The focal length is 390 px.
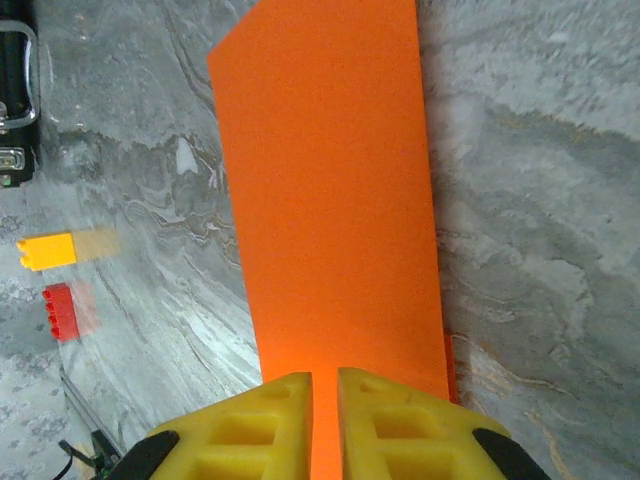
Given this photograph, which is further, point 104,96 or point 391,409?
point 104,96

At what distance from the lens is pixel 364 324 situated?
0.121m

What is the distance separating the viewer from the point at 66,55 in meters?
0.295

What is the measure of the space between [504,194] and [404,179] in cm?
2.5

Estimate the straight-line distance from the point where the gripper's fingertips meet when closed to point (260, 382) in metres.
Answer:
0.096

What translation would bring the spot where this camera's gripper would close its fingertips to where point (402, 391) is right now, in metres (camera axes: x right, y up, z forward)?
(0.015, 0.005, -0.016)

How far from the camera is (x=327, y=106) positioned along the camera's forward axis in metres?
0.116

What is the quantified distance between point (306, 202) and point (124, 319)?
0.846 feet

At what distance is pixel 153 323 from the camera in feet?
0.884

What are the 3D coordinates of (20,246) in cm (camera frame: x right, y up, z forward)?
(-29.1, -0.6, 37.4)

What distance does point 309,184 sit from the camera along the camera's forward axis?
0.421 ft

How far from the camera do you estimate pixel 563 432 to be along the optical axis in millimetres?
87

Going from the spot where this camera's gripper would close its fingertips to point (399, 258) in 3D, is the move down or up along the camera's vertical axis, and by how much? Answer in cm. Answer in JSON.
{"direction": "up", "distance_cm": 3.0}

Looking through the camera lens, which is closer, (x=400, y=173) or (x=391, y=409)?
(x=391, y=409)

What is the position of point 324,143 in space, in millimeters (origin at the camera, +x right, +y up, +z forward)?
(1, 30, 120)

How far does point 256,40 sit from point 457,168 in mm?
86

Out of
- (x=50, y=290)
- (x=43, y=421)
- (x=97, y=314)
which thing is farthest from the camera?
(x=43, y=421)

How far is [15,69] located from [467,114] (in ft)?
1.407

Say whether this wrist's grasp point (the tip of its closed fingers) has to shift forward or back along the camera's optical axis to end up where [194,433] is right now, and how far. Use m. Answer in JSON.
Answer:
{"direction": "back", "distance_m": 0.030}

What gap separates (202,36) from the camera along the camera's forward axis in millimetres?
159

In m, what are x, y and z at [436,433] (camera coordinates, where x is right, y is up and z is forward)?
(0.019, -0.032, 0.063)

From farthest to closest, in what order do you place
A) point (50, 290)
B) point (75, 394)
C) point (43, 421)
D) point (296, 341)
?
point (43, 421) → point (75, 394) → point (50, 290) → point (296, 341)

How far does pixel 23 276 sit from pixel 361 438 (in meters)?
0.713

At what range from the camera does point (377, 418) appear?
71 mm

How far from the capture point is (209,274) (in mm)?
195

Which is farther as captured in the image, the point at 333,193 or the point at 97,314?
the point at 97,314

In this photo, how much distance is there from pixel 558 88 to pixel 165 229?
0.661ft
